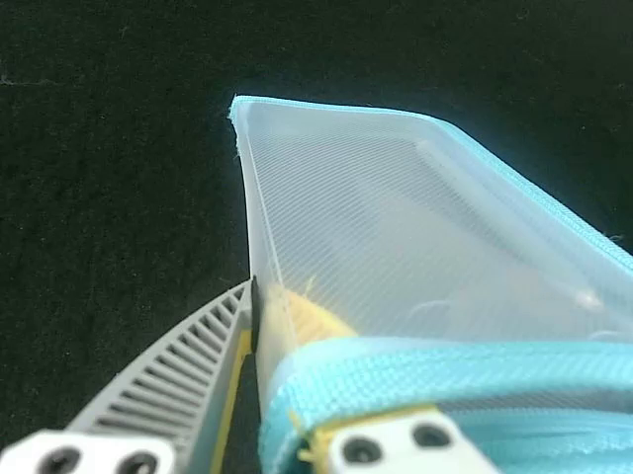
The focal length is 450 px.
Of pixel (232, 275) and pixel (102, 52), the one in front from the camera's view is pixel (232, 275).
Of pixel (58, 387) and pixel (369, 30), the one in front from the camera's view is pixel (58, 387).
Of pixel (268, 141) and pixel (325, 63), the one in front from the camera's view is pixel (268, 141).
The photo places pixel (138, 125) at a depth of 11.1 inches.
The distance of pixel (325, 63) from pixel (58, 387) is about 10.0 inches.
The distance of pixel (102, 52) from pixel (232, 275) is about 7.4 inches.
